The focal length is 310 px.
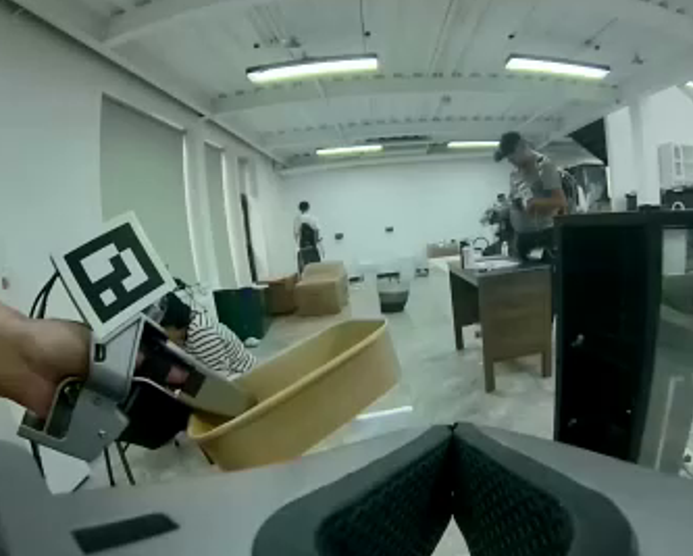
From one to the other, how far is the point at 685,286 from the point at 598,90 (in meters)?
4.442

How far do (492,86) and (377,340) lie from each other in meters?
4.233

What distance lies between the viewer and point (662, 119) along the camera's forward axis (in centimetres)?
287.2

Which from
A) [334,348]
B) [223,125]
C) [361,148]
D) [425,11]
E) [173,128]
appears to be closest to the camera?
[334,348]

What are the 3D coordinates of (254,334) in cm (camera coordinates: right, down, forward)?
(-103.8, 62.1, 365.9)

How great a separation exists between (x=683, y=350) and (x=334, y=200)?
552.3cm

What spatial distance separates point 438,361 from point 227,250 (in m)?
3.668

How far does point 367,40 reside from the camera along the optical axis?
8.504ft

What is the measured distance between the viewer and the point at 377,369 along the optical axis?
248mm

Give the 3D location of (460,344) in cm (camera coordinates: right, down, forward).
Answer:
(92.0, 56.4, 245.1)

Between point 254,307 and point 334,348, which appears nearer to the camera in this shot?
point 334,348

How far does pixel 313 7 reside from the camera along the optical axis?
2087 mm

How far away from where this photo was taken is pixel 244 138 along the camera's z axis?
4769 mm

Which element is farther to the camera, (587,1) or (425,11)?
(425,11)

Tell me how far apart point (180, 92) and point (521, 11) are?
3401mm

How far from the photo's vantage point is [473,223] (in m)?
5.336

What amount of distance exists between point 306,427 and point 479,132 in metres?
5.651

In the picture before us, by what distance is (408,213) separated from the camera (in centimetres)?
546.9

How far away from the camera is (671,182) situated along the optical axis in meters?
2.991

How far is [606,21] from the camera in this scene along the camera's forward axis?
167.5 cm

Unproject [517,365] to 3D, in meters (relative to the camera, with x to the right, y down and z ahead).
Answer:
(1.165, 0.639, 1.944)

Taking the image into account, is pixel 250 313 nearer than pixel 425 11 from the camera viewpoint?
No

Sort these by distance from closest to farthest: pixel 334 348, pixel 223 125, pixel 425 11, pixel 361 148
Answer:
pixel 334 348, pixel 425 11, pixel 223 125, pixel 361 148
